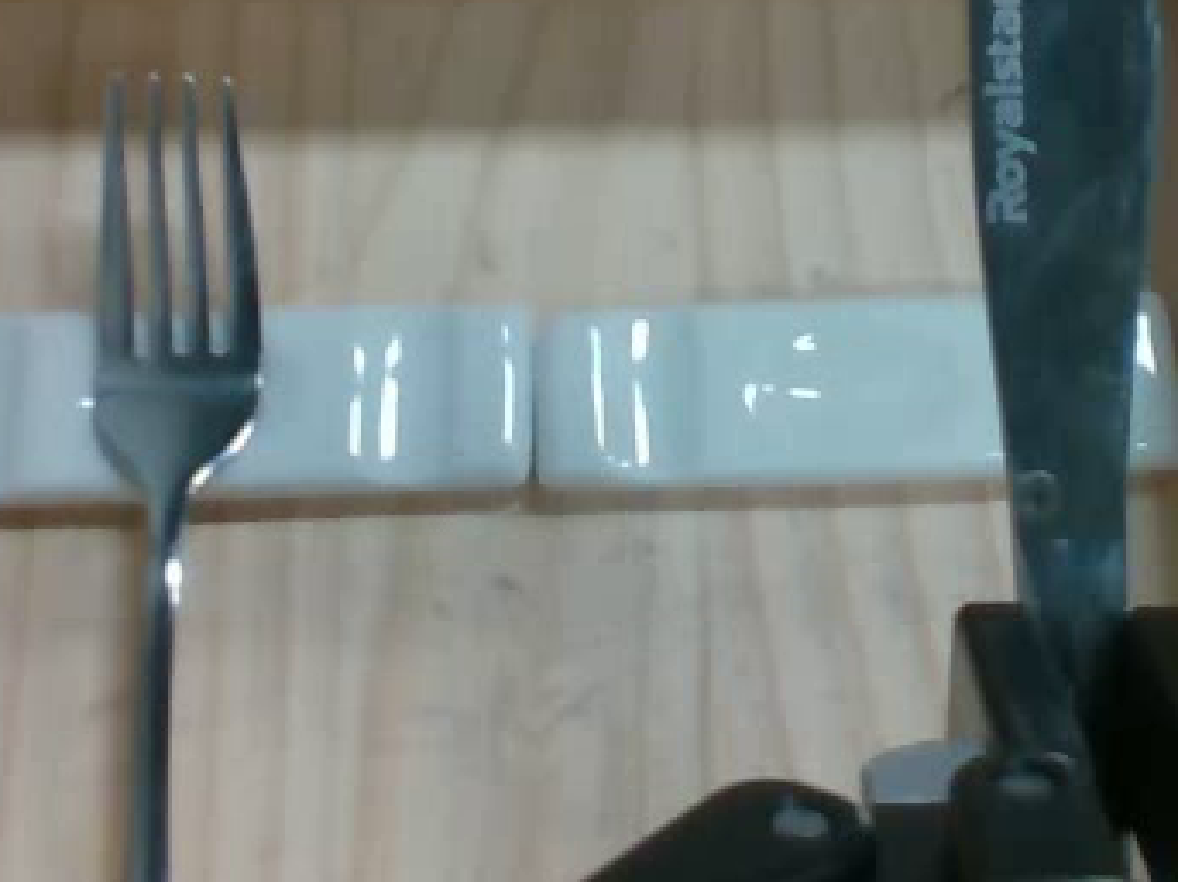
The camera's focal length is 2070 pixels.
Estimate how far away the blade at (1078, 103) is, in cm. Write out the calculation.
Physical size ≈ 1.5 cm
Opposite edges: (972, 106), (1154, 101)
Size in the image = √((1154 − 972)² + (106 − 101)²) = 182 px
Distance from the camera = focal length × physical size ÷ size in the image = 2070 × 1.5 ÷ 182 = 17.1 cm
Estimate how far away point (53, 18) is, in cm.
39.2
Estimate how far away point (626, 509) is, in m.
0.365
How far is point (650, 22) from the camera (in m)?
0.396
